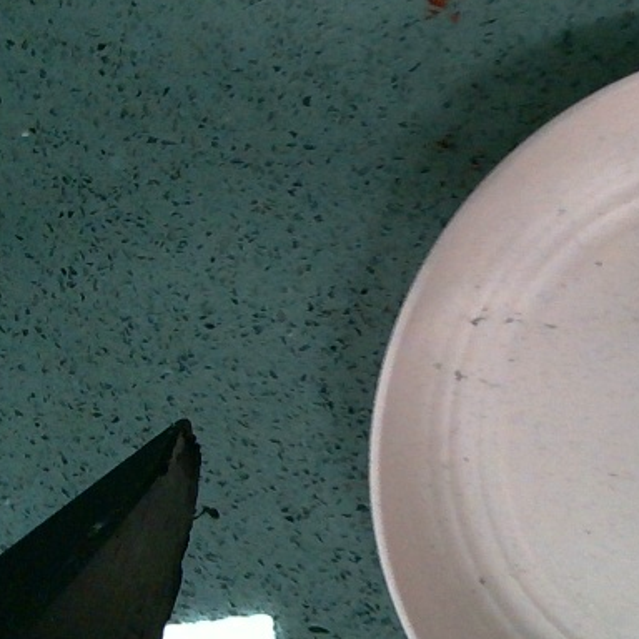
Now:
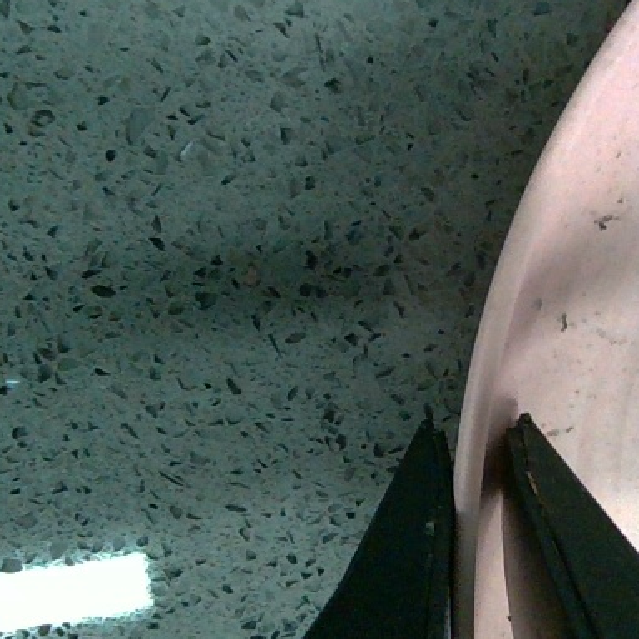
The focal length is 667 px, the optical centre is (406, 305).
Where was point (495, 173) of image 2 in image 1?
[404, 257]
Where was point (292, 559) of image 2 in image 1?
[305, 471]
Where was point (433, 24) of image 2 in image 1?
[367, 183]
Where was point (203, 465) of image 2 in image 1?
[258, 416]
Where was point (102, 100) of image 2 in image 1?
[209, 234]
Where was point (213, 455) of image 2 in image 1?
[263, 411]
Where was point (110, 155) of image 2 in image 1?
[212, 259]
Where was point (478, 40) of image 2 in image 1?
[391, 189]
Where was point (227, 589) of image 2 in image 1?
[271, 487]
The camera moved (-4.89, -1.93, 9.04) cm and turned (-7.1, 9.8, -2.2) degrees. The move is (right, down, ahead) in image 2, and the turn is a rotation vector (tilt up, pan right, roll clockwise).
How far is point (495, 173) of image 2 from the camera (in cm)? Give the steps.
Match in image 1: (404, 257)
Lens distortion: small
Corrected for the turn = (404, 257) rotated by (7.1, -9.8, 2.2) degrees = (291, 169)
Disparity in x = 291 - 495 = -204 px
Pixels from centre = 291 - 406 = -115 px
Depth = (focal length × move right - pixels from centre × move ahead) / disparity = (667 × (-4.89) - (-115) × 9.04) / (-204) = (-3261.63 - (-1039.6)) / (-204) = -2222.03 / (-204) = 10.9 cm
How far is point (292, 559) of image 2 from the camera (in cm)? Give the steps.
Match in image 1: (305, 471)
Lens distortion: small
Corrected for the turn = (305, 471) rotated by (7.1, -9.8, 2.2) degrees = (183, 384)
Disparity in y = 384 - 559 = -175 px
Pixels from centre = 384 - 305 = 79 px
Depth = (focal length × move down - pixels from centre × move ahead) / disparity = (667 × (-1.93) - 79 × 9.04) / (-175) = (-1287.31 - 714.16) / (-175) = -2001.47 / (-175) = 11.4 cm
